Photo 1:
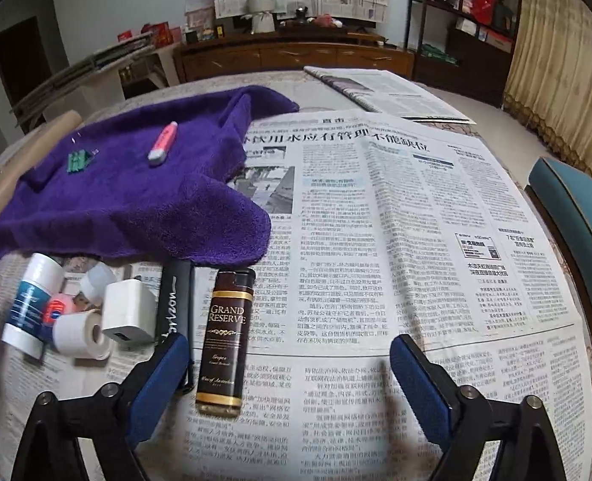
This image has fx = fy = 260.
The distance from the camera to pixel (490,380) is ten centimetres.
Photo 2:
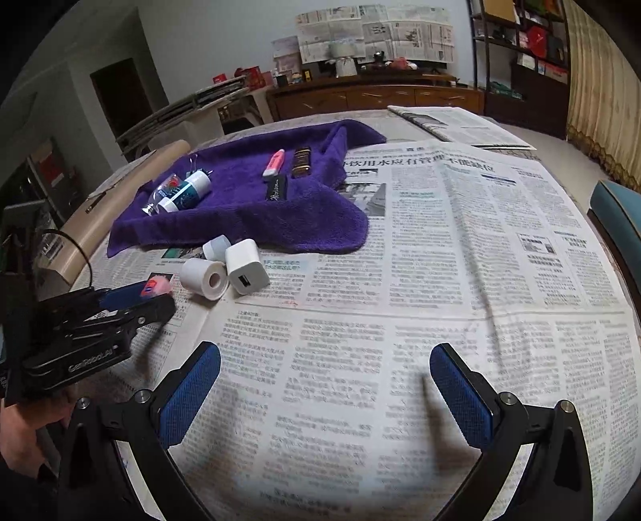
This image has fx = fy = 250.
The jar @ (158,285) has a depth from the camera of seventeen centimetres.
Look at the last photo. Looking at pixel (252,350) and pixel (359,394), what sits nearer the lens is pixel (359,394).
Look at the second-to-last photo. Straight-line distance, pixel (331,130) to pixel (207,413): twenty-six centimetres.
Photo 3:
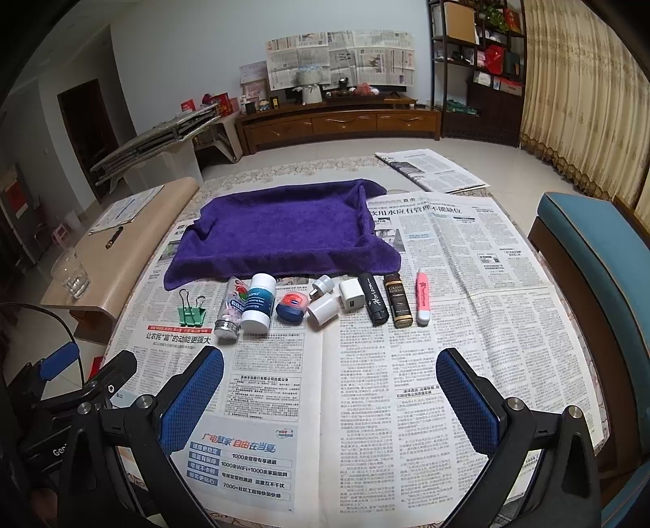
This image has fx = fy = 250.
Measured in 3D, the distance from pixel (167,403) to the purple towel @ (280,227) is forty centimetres.
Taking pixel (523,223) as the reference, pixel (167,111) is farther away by seventy-eight centimetres.
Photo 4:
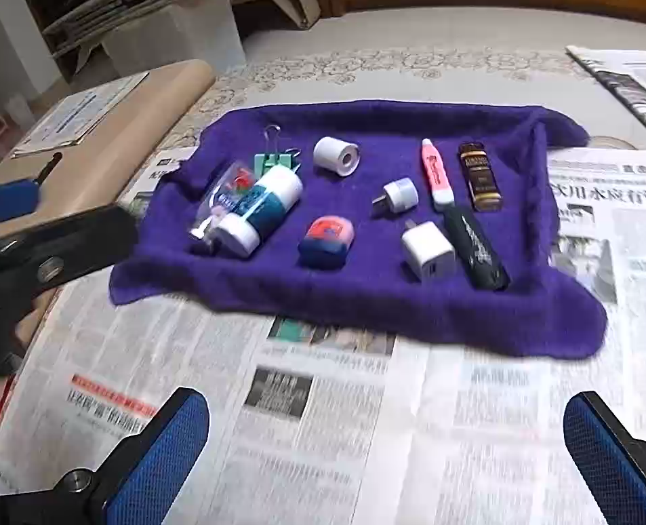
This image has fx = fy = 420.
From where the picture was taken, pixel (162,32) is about one hundred thirty-one centimetres away.
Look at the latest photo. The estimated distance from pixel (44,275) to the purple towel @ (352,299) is eighteen centimetres.
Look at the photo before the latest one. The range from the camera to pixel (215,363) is ten centimetres.
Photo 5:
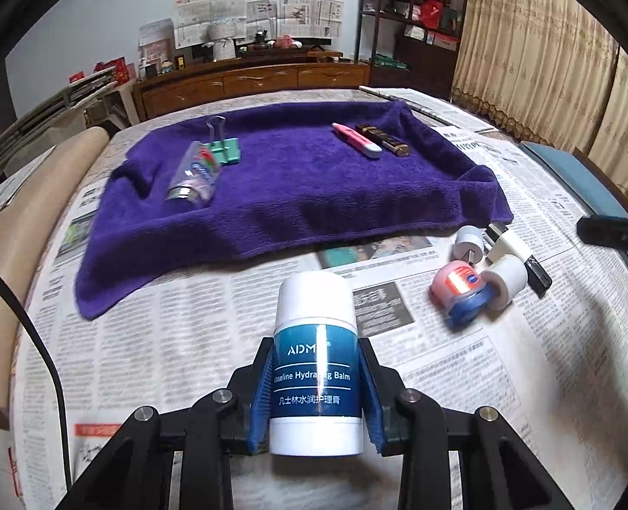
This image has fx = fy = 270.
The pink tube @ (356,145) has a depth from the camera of twenty-seven centimetres.
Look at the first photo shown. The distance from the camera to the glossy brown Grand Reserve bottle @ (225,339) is twelve centimetres.
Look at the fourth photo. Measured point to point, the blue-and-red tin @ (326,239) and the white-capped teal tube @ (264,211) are six centimetres apart.
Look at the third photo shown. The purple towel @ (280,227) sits forty-four centimetres from the camera.
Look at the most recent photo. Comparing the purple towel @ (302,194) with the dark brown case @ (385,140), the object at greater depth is the dark brown case.
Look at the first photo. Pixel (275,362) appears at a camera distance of twelve centimetres.
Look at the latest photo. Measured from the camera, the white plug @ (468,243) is sixteen centimetres away.
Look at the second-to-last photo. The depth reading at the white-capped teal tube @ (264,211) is thirty-two centimetres.
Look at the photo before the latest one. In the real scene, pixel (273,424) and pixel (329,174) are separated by twenty-two centimetres, point to point.
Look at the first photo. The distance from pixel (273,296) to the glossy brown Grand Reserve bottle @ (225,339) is four centimetres.
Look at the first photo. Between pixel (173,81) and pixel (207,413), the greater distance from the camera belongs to pixel (173,81).
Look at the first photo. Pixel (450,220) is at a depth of eighteen centimetres.
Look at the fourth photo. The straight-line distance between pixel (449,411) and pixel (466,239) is twelve centimetres.
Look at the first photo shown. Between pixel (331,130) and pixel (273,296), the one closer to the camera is pixel (273,296).
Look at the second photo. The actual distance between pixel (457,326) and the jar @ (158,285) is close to twenty-three centimetres.
